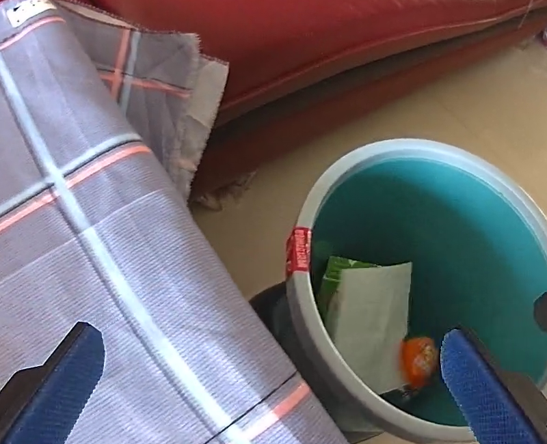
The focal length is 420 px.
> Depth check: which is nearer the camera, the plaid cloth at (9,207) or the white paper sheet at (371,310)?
The plaid cloth
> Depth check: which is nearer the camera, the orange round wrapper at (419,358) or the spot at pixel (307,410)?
The spot at pixel (307,410)
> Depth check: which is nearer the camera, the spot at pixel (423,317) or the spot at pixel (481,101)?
The spot at pixel (423,317)
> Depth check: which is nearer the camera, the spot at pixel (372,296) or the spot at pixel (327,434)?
The spot at pixel (327,434)
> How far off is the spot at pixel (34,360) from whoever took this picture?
Approximately 15.1 cm
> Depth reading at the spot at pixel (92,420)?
Approximately 14.4 cm
